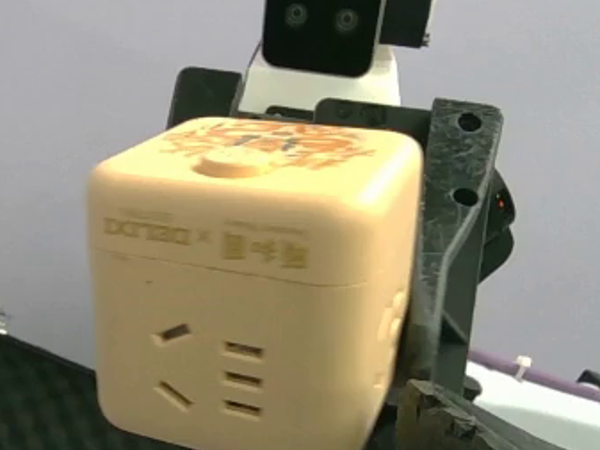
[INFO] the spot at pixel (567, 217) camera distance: 82.2 centimeters
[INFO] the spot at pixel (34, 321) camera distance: 87.3 centimeters
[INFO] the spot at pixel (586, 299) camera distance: 83.8 centimeters
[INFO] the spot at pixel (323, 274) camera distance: 13.4 centimeters
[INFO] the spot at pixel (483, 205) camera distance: 25.7 centimeters
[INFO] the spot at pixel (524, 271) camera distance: 83.1 centimeters
